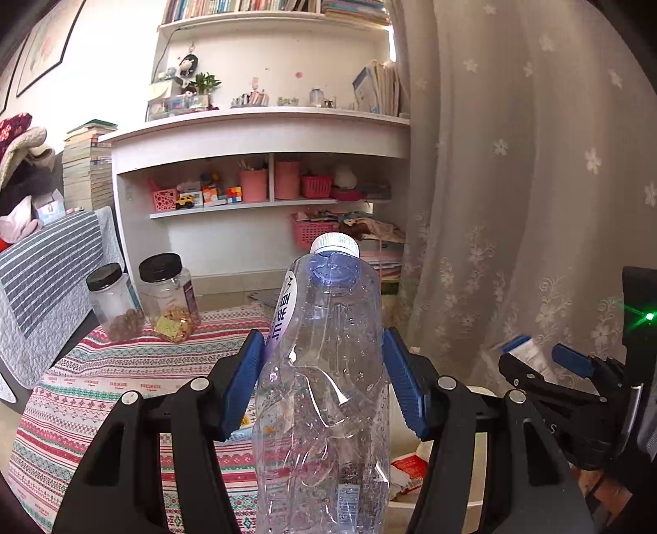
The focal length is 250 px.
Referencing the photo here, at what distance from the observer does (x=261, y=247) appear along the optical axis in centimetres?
113.6

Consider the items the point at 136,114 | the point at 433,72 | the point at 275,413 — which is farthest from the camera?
the point at 136,114

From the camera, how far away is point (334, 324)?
0.341ft

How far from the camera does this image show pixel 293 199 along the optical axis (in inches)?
36.33

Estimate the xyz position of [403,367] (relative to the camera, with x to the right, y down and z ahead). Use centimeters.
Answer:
(2.8, 3.4, 8.1)

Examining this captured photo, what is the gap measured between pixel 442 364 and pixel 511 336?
1.000 ft

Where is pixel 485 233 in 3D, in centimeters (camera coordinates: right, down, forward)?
(34.2, -8.1, 45.0)

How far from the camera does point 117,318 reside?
398 mm

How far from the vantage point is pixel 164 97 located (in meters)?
0.602

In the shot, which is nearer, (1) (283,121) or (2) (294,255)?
(1) (283,121)

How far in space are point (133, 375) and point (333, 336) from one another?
1.513 ft

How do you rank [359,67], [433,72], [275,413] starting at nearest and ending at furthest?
[275,413], [433,72], [359,67]

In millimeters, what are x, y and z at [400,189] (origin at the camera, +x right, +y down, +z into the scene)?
(290, -309, 894)

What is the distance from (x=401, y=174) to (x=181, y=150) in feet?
2.433

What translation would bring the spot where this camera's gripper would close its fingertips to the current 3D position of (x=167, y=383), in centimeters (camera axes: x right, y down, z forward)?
(-27.2, 16.0, 21.8)

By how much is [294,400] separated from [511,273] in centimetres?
50.4

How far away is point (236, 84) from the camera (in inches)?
31.08

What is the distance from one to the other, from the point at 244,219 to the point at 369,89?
764mm

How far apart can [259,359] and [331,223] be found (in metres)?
0.902

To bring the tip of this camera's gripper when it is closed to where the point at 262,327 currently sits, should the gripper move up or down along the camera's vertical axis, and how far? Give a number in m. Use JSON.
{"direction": "down", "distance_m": 0.086}

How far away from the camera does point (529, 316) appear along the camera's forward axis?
0.964 feet

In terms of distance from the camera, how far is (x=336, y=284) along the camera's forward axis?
11.6cm

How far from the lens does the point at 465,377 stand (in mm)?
548

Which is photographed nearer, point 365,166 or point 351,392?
point 351,392

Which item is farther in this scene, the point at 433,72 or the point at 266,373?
the point at 433,72

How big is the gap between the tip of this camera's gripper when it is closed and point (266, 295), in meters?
1.056

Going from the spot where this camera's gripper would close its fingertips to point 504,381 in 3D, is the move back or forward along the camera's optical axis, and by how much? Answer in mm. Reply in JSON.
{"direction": "forward", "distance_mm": 208}
